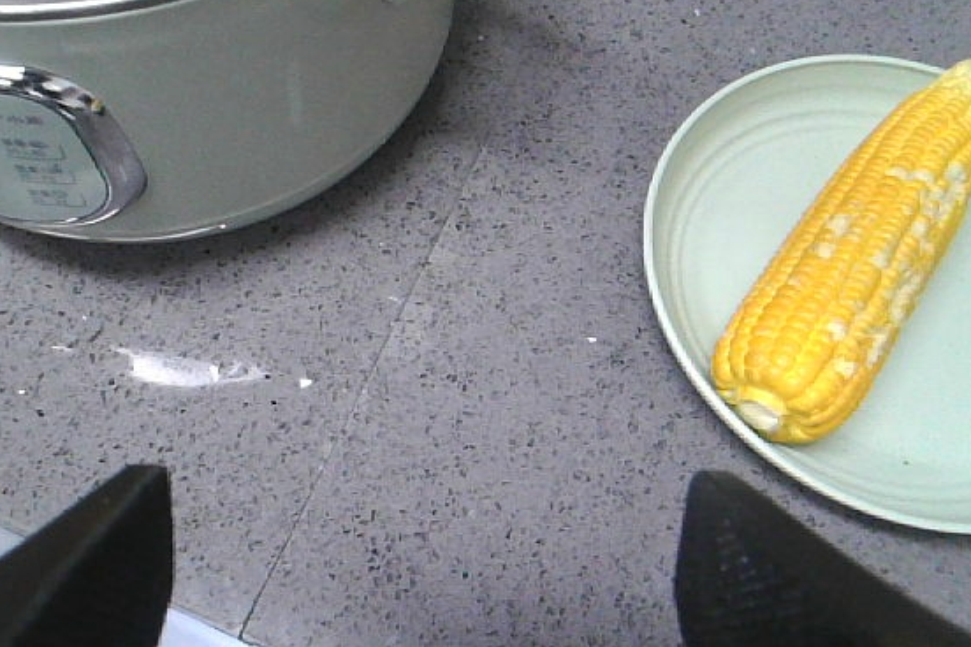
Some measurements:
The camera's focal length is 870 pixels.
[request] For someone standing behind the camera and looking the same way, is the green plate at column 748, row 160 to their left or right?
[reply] Right.
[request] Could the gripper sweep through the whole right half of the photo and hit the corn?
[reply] Yes.
